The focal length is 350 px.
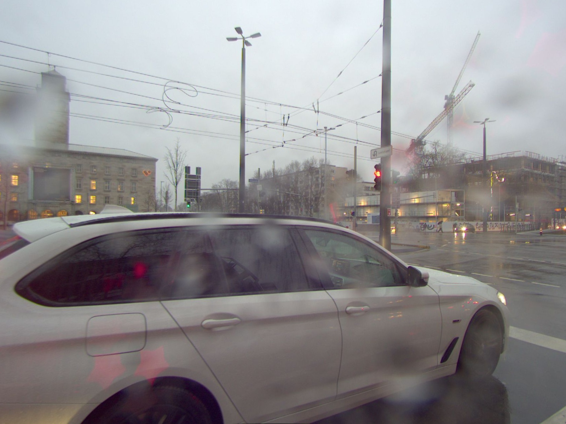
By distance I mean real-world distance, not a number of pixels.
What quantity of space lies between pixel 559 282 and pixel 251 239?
8481 mm

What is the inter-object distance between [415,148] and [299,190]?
39.1 metres

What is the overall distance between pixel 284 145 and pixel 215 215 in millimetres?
21492

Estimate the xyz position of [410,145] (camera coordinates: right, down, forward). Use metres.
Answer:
(5.23, -2.62, 14.40)

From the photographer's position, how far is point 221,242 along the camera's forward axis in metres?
2.23

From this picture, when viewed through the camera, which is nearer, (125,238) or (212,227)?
(125,238)

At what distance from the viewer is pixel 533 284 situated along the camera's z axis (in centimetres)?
765

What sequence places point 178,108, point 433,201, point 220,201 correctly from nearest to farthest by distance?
1. point 178,108
2. point 220,201
3. point 433,201

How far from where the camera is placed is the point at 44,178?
45.9 metres

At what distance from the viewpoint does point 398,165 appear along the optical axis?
14.6 metres

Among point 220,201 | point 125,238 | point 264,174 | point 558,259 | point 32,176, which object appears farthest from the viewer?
point 32,176

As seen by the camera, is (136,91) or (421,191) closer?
(136,91)

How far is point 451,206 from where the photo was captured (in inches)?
2996

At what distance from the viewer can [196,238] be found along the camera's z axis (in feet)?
6.88

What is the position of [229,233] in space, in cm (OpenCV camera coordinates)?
(-34, 13, 221)

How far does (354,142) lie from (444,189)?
2745 inches

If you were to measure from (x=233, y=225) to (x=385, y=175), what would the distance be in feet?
44.6

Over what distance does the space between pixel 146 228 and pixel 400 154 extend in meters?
13.9

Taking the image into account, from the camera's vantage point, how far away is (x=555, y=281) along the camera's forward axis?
26.2 ft

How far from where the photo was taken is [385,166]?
14.8 metres

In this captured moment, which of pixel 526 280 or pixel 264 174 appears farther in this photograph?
pixel 264 174

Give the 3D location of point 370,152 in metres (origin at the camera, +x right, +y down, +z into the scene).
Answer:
(3.77, -2.48, 15.07)

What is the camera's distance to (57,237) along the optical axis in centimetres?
169
